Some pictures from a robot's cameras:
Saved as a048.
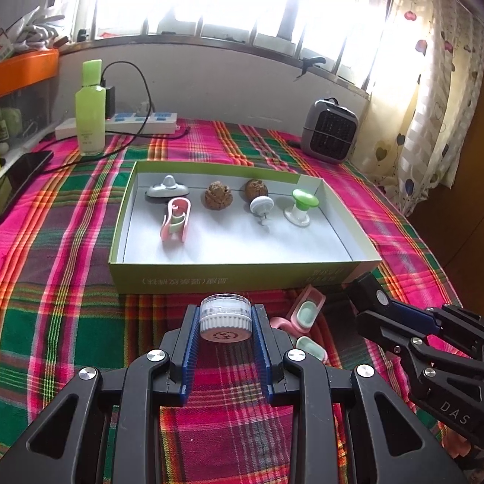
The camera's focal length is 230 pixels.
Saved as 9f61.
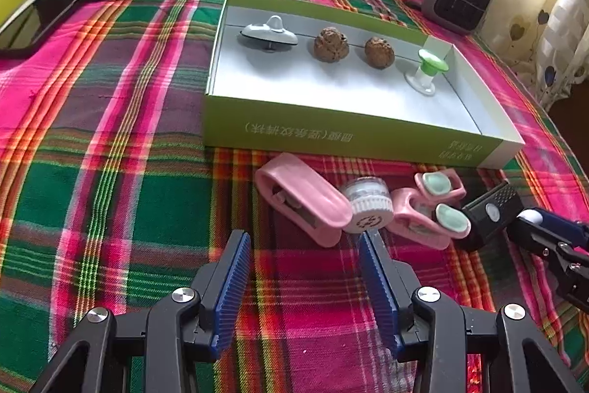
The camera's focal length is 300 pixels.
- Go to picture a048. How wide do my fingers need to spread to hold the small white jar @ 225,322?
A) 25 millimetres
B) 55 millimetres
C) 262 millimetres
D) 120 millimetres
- A) 25 millimetres
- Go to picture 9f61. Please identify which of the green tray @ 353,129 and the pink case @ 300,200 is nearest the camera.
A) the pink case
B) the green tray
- A) the pink case
